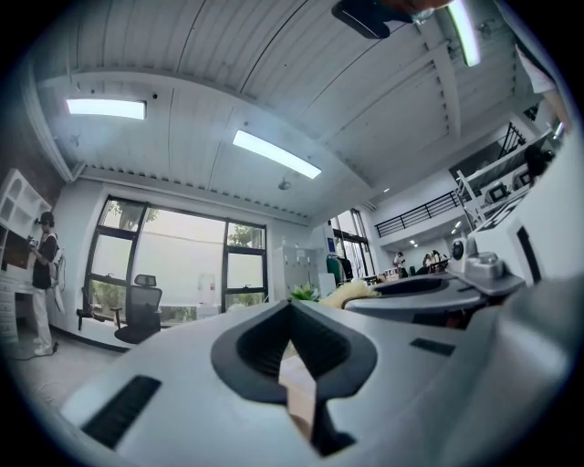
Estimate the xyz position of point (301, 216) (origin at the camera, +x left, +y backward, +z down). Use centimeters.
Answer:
(-34.0, -382.9, -45.6)

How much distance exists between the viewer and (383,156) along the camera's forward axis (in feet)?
6.340

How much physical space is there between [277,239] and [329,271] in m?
1.557

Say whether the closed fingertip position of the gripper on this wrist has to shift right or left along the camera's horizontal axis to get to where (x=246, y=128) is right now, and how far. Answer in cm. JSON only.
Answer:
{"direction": "left", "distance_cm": 53.9}

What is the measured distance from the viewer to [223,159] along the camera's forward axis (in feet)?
5.988

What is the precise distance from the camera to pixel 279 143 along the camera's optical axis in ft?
5.617

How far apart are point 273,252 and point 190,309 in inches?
76.72

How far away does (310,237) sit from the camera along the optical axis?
3895mm

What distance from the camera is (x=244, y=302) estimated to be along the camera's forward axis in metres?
2.531

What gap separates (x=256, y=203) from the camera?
3.023 metres

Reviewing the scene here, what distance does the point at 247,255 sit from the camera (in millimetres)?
2935

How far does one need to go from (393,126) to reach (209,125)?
97.64 inches

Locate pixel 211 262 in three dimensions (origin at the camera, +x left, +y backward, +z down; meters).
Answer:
(1.529, -2.452, 0.578)

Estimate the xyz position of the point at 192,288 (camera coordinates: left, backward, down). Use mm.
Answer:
(1764, -2090, 1017)

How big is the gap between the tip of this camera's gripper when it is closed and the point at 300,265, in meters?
2.654

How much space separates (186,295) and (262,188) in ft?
8.088

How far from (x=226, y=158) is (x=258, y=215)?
4.930ft

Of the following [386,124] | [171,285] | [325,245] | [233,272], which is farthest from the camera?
[325,245]

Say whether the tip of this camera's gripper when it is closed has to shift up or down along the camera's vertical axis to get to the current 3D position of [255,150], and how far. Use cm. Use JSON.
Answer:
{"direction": "up", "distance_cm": 97.9}

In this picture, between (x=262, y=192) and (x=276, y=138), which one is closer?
(x=276, y=138)

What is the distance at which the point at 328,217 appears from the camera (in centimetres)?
343.4

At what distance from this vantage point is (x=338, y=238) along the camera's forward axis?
17.070ft

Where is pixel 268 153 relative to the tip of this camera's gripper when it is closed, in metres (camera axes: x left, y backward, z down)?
(0.245, -1.331, -0.963)

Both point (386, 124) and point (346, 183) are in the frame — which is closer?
point (386, 124)

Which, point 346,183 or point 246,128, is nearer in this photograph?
point 246,128

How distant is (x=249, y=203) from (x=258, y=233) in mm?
765

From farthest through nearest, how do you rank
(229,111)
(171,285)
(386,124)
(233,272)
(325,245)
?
(325,245)
(233,272)
(171,285)
(386,124)
(229,111)
